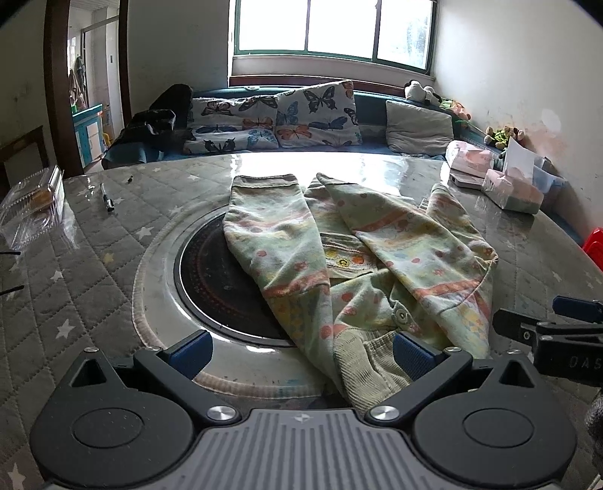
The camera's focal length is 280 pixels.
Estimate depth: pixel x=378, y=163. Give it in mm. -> 553
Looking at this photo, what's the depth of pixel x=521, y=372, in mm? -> 67
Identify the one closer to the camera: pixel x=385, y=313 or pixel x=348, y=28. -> pixel x=385, y=313
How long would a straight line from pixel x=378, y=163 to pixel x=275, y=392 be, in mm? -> 516
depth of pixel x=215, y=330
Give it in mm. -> 219
